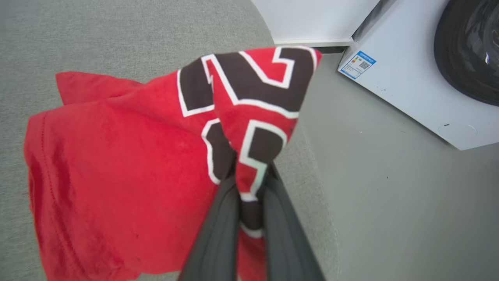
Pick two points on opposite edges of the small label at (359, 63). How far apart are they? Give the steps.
Physical size ~ 10.2 cm
Opposite edges: (348, 75), (368, 55)
Size in pixels = sqrt((368 - 348)**2 + (75 - 55)**2) = 28 px
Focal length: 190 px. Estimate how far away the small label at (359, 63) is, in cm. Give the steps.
Depth = focal length * physical size / size in pixels = 190 * 10.2 / 28 = 69.2 cm
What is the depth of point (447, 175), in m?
0.74
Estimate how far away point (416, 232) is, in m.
0.64
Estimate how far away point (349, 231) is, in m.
0.61
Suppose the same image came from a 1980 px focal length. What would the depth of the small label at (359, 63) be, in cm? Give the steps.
Depth = focal length * physical size / size in pixels = 1980 * 10.2 / 28 = 721.3 cm
